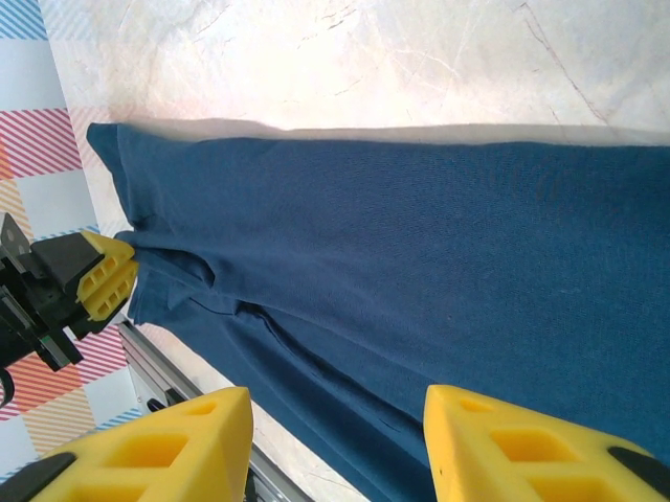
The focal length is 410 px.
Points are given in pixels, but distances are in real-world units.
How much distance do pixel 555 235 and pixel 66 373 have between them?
755 millimetres

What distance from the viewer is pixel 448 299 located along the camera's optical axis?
16.4 cm

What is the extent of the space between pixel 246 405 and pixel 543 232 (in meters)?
0.104

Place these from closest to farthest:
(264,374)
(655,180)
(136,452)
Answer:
(136,452) → (655,180) → (264,374)

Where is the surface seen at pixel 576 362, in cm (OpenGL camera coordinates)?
(8.1, -3.6, -13.4)

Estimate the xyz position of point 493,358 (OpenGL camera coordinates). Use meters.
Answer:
(0.062, -0.040, -0.156)

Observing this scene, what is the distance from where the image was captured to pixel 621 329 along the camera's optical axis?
12.2cm

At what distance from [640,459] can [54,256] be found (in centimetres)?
34.5

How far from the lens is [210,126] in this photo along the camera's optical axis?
0.902ft

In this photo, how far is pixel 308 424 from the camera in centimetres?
25.5

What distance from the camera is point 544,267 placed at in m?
0.134

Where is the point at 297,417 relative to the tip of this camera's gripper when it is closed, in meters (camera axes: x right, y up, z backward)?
(-0.023, -0.076, -0.184)

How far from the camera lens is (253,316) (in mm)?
284

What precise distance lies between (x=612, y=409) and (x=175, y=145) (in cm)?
28.1

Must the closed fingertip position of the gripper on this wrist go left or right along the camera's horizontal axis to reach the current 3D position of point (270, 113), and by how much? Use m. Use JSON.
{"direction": "left", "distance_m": 0.034}

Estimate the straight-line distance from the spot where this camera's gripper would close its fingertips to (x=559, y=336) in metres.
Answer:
0.087

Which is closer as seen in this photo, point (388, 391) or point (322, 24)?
point (322, 24)

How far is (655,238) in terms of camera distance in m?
0.111

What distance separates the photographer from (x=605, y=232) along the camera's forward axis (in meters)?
0.119

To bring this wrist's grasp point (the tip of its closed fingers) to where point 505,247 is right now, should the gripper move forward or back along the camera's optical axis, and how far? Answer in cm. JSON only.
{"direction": "forward", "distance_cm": 4.8}

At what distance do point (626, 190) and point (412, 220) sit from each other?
0.072 m

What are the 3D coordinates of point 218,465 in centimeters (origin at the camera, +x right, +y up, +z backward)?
(-1.9, -3.6, -6.8)

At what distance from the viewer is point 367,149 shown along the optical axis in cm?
17.4

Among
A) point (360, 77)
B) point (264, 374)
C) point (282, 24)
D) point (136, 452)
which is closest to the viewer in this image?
point (136, 452)

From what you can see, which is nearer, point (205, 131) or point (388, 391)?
point (388, 391)

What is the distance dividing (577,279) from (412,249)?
0.061 metres
